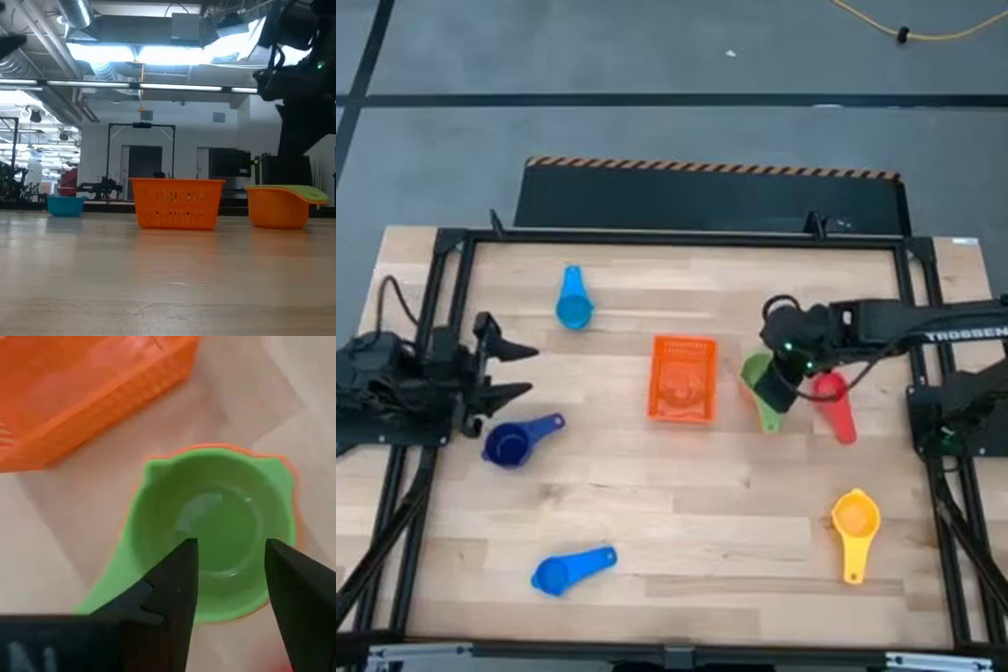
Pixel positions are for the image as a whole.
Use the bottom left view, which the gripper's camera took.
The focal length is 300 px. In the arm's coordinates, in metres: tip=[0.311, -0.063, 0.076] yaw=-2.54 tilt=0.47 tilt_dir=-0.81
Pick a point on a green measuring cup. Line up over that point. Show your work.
Green measuring cup: at (217, 537)
Going straight down, the gripper lands at: (234, 547)
Offset right in the image: about -0.010 m
Offset up in the image: about 0.006 m
Image right, in the arm's axes = (cos(yaw), sin(yaw)) = (cos(-2.54), sin(-2.54)) = (-0.824, -0.566)
Image up, in the arm's axes = (-sin(yaw), cos(yaw)) = (0.566, -0.824)
Move = offset right * image right + offset up * image up = -0.010 * (-0.824, -0.566) + 0.006 * (0.566, -0.824) = (0.012, 0.001) m
Goal = tip + move = (0.311, -0.063) + (0.012, 0.001) = (0.323, -0.062) m
Distance to move = sqrt(0.012^2 + 0.001^2) = 0.012 m
Lined up already (within 0.02 m)? 0.012 < 0.02, so yes
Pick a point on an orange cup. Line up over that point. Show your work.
Orange cup: at (289, 476)
Going straight down, the gripper lands at: (234, 547)
Offset right in the image: about 0.025 m
Offset up in the image: about 0.034 m
Image right, in the arm's axes = (cos(yaw), sin(yaw)) = (cos(-2.54), sin(-2.54)) = (-0.824, -0.566)
Image up, in the arm's axes = (-sin(yaw), cos(yaw)) = (0.566, -0.824)
Move = offset right * image right + offset up * image up = 0.025 * (-0.824, -0.566) + 0.034 * (0.566, -0.824) = (-0.001, -0.042) m
Goal = tip + move = (0.311, -0.063) + (-0.001, -0.042) = (0.310, -0.105) m
Distance to move = sqrt((-0.001)^2 + (-0.042)^2) = 0.042 m
Lined up already (within 0.02 m)? 0.042 >= 0.02, so no
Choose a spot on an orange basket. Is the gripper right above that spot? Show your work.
Orange basket: at (48, 392)
Going straight down, the gripper lands at: (234, 547)
Offset right in the image: about -0.127 m
Offset up in the image: about 0.105 m
Image right, in the arm's axes = (cos(yaw), sin(yaw)) = (cos(-2.54), sin(-2.54)) = (-0.824, -0.566)
Image up, in the arm's axes = (-sin(yaw), cos(yaw)) = (0.566, -0.824)
Move = offset right * image right + offset up * image up = -0.127 * (-0.824, -0.566) + 0.105 * (0.566, -0.824) = (0.164, -0.015) m
Goal = tip + move = (0.311, -0.063) + (0.164, -0.015) = (0.475, -0.078) m
Distance to move = sqrt(0.164^2 + (-0.015)^2) = 0.165 m
Lined up (within 0.02 m)? 0.165 >= 0.02, so no
